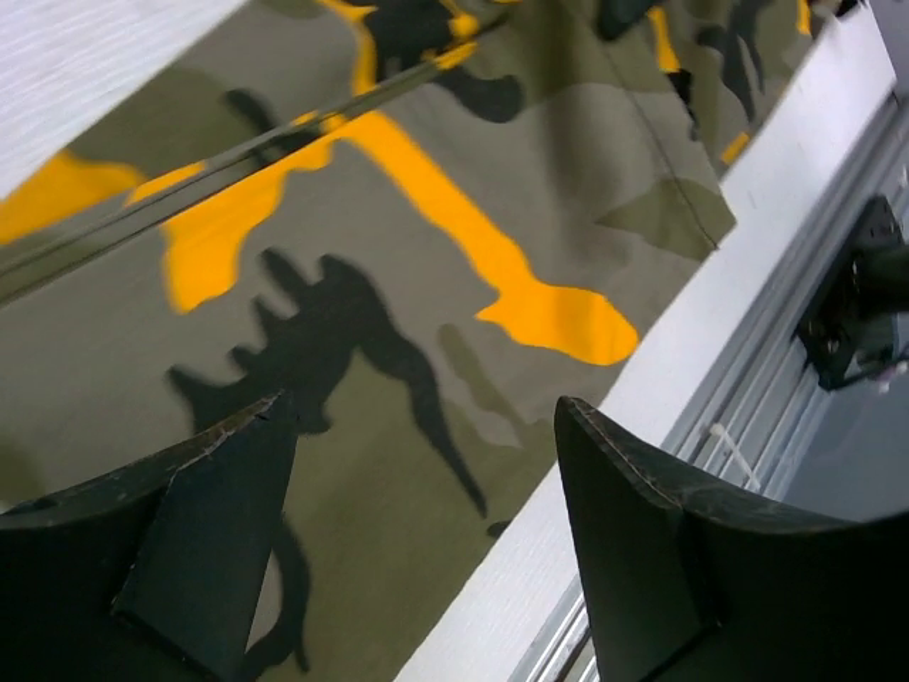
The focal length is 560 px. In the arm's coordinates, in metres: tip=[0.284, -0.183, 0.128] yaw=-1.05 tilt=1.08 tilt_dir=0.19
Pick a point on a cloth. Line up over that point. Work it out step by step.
Cloth: at (426, 213)
Spot straight below the gripper: (311, 405)
Offset right in the image ≈ 0.051 m
Offset up in the image ≈ 0.091 m
Image right, in the arm's axes = (cos(yaw), sin(yaw)) = (cos(-1.05), sin(-1.05)) = (0.498, -0.867)
Image up, in the arm's axes = (-sin(yaw), cos(yaw)) = (0.867, 0.498)
Move = offset right * image right + offset up * image up = 0.051 * (0.498, -0.867) + 0.091 * (0.867, 0.498) = (0.104, 0.001) m
New position = tip + move = (0.284, -0.183) + (0.104, 0.001) = (0.388, -0.182) m
Distance to move = sqrt(0.104^2 + 0.001^2) = 0.104 m
Lined up before moving (within 0.02 m)? 0.104 >= 0.02, so no
